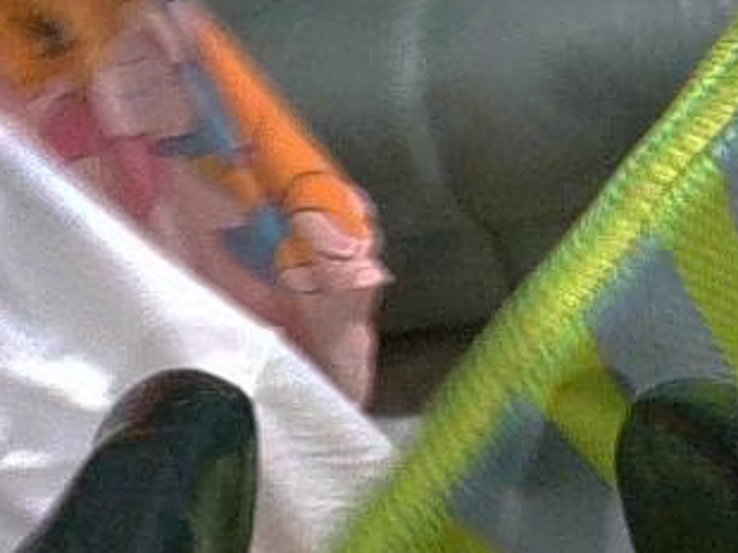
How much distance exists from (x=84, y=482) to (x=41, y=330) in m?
0.541

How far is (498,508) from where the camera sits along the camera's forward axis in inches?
3.88

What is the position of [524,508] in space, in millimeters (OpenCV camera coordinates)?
(16, 24, 100)

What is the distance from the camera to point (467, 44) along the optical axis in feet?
2.841

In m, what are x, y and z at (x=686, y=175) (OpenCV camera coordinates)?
(0.034, -0.011, 0.103)

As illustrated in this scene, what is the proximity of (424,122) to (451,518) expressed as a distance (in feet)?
2.573

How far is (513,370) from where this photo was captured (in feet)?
0.319

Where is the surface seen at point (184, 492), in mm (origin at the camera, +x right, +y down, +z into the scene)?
(-14, 16, 71)

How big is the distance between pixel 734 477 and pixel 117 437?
5.0cm

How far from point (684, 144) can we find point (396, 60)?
31.35 inches

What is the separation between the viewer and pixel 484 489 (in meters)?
0.097

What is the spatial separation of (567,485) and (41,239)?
20.55 inches

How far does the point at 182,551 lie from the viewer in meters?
0.066

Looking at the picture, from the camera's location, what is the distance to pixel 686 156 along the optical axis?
0.104m

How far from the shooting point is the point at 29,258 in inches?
22.66

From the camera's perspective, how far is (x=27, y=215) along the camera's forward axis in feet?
1.863

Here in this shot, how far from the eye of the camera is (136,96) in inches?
26.60
